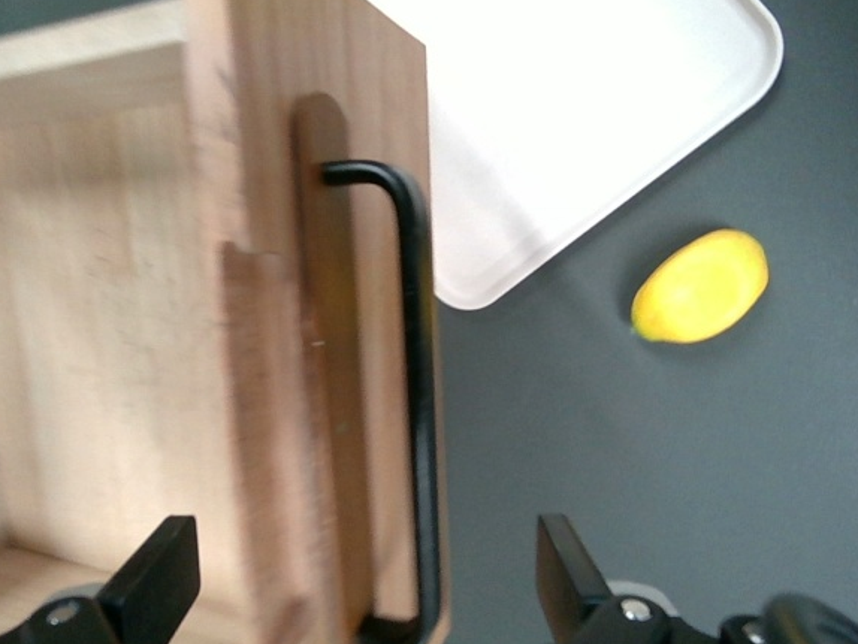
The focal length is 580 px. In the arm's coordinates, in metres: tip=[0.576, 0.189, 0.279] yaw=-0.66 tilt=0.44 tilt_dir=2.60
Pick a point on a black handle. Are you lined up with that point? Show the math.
Black handle: at (381, 634)
Spot straight below the gripper: (404, 482)
Offset right in the picture ~ -0.010 m
Offset up in the picture ~ -0.059 m
Picture right, in the arm's axes = (cos(yaw), sin(yaw)) = (cos(-0.66), sin(-0.66)) = (0.790, -0.613)
Picture up, in the arm's axes = (-sin(yaw), cos(yaw)) = (0.613, 0.790)
Move = offset right * picture right + offset up * picture up = -0.010 * (0.790, -0.613) + (-0.059) * (0.613, 0.790) = (-0.044, -0.040) m
Target = tip + move = (0.576, 0.189) + (-0.044, -0.040) = (0.532, 0.149) m
Distance to move = sqrt((-0.044)**2 + (-0.040)**2) = 0.059 m
Lined up (within 0.02 m)? 0.059 >= 0.02, so no
